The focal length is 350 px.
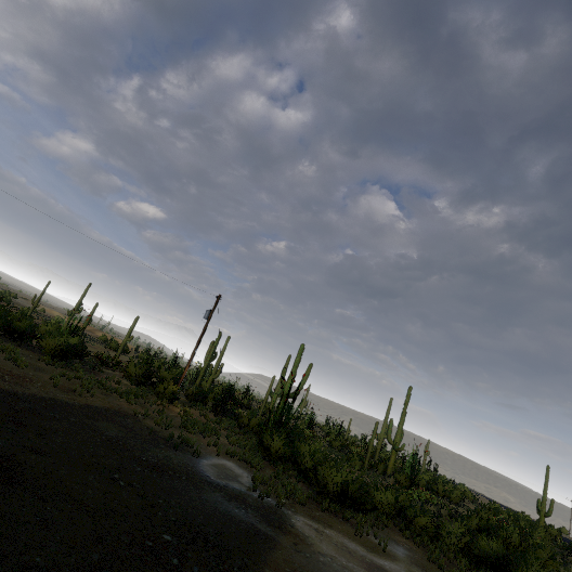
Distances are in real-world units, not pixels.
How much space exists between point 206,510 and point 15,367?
11107 mm

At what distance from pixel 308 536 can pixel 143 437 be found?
21.7 feet

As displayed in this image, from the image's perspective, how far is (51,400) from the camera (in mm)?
11917

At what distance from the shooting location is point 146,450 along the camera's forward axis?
11.5 metres

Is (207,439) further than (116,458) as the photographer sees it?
Yes

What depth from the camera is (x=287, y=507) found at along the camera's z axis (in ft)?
41.9

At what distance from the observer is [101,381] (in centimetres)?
1882

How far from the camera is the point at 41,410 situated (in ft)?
33.9

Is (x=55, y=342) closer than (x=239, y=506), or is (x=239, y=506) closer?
(x=239, y=506)

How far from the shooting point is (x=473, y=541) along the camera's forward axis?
17487 millimetres

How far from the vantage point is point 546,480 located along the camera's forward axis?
143ft

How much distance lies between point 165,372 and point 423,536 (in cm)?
1874

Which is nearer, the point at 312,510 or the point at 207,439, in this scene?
the point at 312,510

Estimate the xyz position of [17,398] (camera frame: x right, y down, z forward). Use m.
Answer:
(-8.34, 3.47, 10.39)

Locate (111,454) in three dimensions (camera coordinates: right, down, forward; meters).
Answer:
(-4.85, 4.62, 9.50)

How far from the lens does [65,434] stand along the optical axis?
9292 mm

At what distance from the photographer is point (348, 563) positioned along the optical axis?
10.1 meters

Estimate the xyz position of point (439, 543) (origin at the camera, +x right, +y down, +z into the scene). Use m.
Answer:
(6.66, 11.33, 16.63)

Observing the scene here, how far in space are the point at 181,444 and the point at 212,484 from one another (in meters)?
3.85

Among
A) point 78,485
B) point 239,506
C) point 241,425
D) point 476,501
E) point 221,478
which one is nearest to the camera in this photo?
point 78,485

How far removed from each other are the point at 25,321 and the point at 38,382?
28.1 ft

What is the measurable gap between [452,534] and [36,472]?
62.3 feet

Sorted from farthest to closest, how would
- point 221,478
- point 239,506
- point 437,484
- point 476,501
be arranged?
point 476,501, point 437,484, point 221,478, point 239,506
